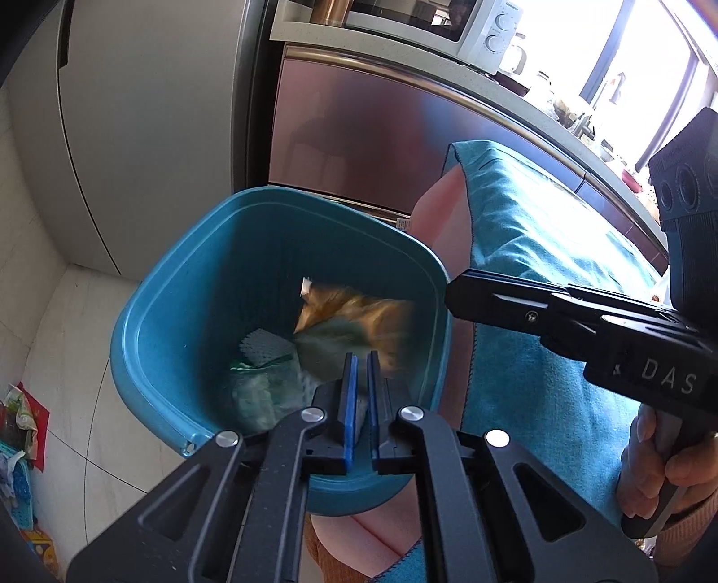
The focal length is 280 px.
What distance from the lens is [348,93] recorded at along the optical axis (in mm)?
413

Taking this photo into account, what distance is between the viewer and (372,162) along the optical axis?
1.756 ft

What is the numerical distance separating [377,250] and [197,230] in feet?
0.465

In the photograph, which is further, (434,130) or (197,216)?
(197,216)

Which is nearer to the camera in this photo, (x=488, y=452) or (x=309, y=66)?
(x=488, y=452)

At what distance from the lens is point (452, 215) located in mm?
344

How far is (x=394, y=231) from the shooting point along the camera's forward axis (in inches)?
8.45

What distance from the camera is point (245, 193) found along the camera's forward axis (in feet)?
0.650

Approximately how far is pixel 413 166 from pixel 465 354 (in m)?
0.477

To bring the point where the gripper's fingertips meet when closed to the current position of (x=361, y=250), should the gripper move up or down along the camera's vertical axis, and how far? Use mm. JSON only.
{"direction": "up", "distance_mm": 68}

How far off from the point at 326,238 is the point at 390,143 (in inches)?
14.68

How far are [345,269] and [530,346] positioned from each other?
0.166 meters

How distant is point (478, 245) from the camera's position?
20.6 cm

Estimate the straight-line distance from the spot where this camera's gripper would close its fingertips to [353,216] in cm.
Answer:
12.7

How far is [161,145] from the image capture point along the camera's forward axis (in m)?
0.376

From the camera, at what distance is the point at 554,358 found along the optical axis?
0.113m

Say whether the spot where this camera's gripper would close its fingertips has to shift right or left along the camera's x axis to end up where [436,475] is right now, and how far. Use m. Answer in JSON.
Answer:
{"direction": "right", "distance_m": 0.018}

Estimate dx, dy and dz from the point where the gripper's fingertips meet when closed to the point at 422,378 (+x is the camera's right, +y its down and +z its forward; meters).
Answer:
(0.039, 0.021, 0.037)

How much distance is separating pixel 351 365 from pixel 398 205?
56.8 centimetres

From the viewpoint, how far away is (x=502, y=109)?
0.402 meters

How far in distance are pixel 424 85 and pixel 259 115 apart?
327 mm

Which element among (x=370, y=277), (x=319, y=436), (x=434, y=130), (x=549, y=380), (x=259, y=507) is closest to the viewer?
(x=259, y=507)

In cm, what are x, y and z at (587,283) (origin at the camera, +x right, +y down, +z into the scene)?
(18.6, -0.6, 17.2)

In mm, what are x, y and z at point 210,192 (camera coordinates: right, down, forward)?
(-309, -200, 482)

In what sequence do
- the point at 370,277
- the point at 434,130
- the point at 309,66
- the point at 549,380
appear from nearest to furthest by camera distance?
the point at 549,380 → the point at 370,277 → the point at 309,66 → the point at 434,130

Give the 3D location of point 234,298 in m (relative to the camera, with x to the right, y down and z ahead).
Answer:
(-0.124, 0.008, 0.250)

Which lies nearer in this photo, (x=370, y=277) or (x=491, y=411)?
(x=491, y=411)
